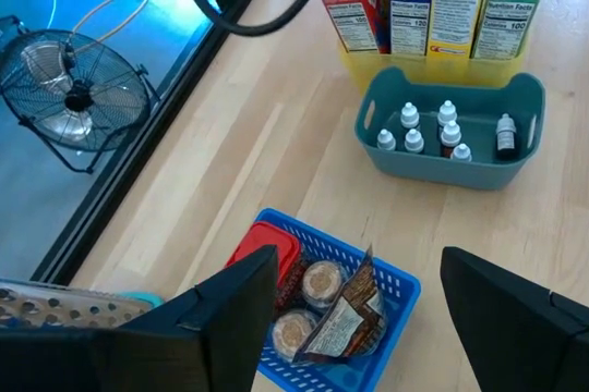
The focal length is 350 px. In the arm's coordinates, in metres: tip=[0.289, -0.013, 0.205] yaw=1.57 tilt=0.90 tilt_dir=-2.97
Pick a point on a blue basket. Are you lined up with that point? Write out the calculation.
Blue basket: pixel (346, 375)
Where the gripper would land, going straight down: (391, 341)
Offset right in the image ≈ -0.042 m
Offset up in the image ≈ -0.017 m
Image right, in the arm's axes = (cos(yaw), sin(yaw)) = (cos(1.57), sin(1.57)) = (0.001, 1.000)
Image up, in the arm's axes = (-sin(yaw), cos(yaw)) = (-1.000, 0.001)
Move = offset right * image right + offset up * image up = -0.042 * (0.001, 1.000) + (-0.017) * (-1.000, 0.001) = (0.017, -0.042) m
Goal = tip + move = (0.289, -0.013) + (0.017, -0.042) = (0.306, -0.055) m
Length of the move = sqrt(0.017^2 + (-0.042)^2) = 0.045 m
Lined up (within 0.02 m)? 0.045 >= 0.02, so no
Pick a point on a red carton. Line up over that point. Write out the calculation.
Red carton: pixel (356, 20)
Where the gripper would land, going straight down: (391, 341)
Offset right in the image ≈ -0.002 m
Offset up in the image ≈ 0.288 m
Image right, in the arm's axes = (cos(yaw), sin(yaw)) = (cos(1.57), sin(1.57)) = (0.001, 1.000)
Image up, in the arm's axes = (-sin(yaw), cos(yaw)) = (-1.000, 0.001)
Move = offset right * image right + offset up * image up = -0.002 * (0.001, 1.000) + 0.288 * (-1.000, 0.001) = (-0.288, -0.002) m
Goal = tip + move = (0.289, -0.013) + (-0.288, -0.002) = (0.001, -0.015) m
Length of the move = sqrt((-0.288)^2 + (-0.002)^2) = 0.288 m
Lined up already (within 0.02 m)? 0.288 >= 0.02, so no
